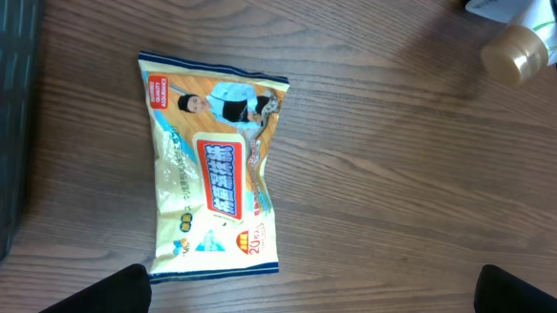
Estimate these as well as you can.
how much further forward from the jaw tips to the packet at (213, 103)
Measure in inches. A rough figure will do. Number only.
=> 8
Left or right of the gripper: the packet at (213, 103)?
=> left
